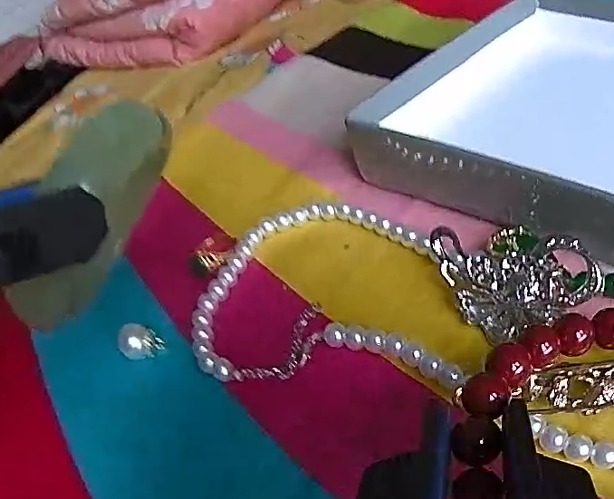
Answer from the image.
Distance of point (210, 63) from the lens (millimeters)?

about 972 mm

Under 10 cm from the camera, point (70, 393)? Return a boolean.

false

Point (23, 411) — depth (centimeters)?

about 22.5 cm

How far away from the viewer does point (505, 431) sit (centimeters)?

about 10.1 cm

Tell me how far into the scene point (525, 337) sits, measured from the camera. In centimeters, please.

about 14.1 cm

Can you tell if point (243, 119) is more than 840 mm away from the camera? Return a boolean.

false

